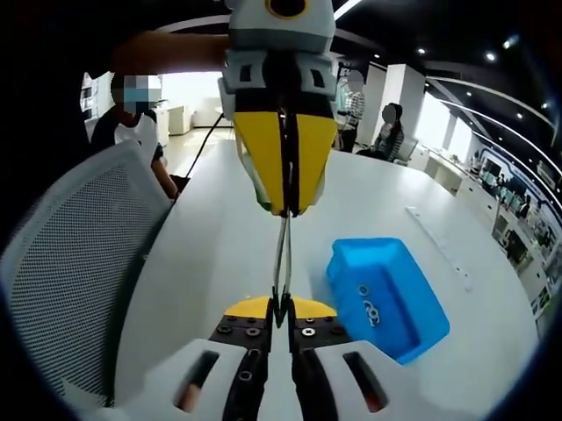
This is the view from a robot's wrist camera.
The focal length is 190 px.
1. Pixel (x=395, y=295) is it farther from camera than pixel (x=355, y=231)?
no
2. Guess how far pixel (x=363, y=259) is from the lens. Use centimeters. Round it. Spell it out.
twenty-five centimetres
3. Estimate the true distance between pixel (x=363, y=259) and pixel (x=395, y=295). Use centimeters. Round it. Spell it out.
eight centimetres
4. What's the distance between pixel (x=323, y=311) and pixel (x=355, y=231)? Use centimeters. Round it. Spell it out.
twenty-seven centimetres
5. How far off is pixel (x=342, y=235) from whoever took this picture? Use centimeters. Round it. Spell it out.
thirty-one centimetres
